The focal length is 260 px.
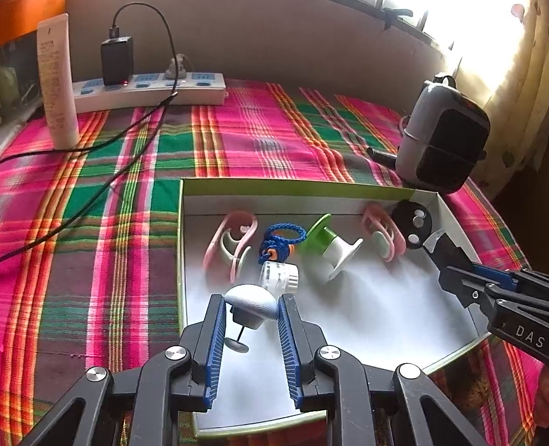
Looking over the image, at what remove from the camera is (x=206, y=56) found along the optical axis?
0.43m

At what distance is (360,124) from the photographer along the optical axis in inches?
15.58

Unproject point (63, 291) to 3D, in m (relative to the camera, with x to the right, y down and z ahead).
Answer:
(-0.133, 0.042, 0.124)

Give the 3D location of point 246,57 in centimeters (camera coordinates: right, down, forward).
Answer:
(-4.8, -32.8, 44.8)

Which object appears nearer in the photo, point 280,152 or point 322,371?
point 322,371

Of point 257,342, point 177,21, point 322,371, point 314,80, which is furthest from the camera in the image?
point 314,80

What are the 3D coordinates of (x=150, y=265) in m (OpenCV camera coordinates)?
(-0.079, 0.027, 0.153)

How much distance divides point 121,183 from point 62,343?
138 millimetres

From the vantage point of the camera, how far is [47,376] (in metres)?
0.09

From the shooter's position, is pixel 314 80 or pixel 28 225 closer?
pixel 28 225

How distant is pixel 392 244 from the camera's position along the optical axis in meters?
0.19

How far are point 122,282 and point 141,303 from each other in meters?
0.02

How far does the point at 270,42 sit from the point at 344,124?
242 millimetres

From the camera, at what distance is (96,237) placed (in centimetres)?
15.5

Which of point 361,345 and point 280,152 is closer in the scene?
point 361,345

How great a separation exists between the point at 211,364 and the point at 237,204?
12.7 centimetres

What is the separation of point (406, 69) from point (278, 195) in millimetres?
594

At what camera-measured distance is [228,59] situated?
0.44 meters

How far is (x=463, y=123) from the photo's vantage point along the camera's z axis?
8.94 inches

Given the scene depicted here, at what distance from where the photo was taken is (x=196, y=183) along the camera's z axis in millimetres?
165

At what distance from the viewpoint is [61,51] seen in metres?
0.14

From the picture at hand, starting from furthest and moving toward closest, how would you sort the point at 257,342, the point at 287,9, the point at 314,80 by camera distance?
the point at 314,80 > the point at 287,9 > the point at 257,342

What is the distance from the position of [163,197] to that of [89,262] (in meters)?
0.08
